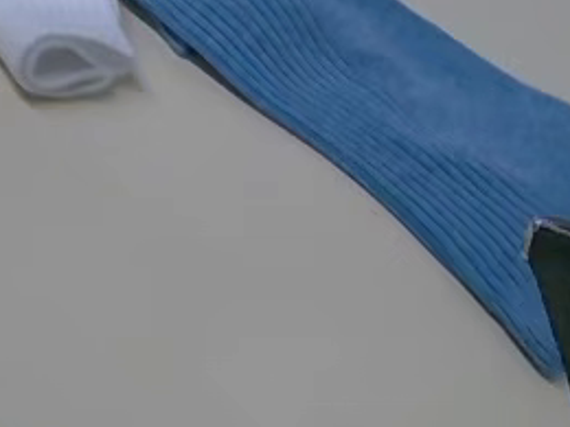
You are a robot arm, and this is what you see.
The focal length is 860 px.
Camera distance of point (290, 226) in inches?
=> Approximately 8.4 in.
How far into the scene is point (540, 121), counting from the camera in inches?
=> Approximately 10.1 in.
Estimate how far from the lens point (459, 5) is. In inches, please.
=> Approximately 12.4 in.
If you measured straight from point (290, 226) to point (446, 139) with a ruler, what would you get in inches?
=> Approximately 2.3 in.
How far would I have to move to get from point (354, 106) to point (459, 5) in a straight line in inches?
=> Approximately 3.7 in.
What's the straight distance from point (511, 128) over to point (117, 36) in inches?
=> Approximately 4.5 in.
